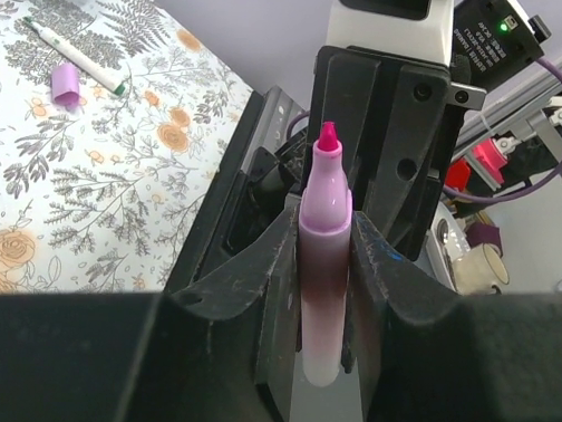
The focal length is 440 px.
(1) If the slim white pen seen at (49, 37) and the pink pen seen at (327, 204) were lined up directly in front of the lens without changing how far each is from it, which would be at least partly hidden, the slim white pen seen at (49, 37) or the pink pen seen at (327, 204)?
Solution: The slim white pen.
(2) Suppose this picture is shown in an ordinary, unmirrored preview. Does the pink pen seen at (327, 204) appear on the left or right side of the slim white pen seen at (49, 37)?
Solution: Right.
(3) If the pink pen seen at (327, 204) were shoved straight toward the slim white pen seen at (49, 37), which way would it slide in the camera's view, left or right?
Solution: Left.
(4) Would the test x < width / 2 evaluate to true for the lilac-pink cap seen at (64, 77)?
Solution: Yes.
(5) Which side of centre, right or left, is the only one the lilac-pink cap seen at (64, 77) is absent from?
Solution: Right.
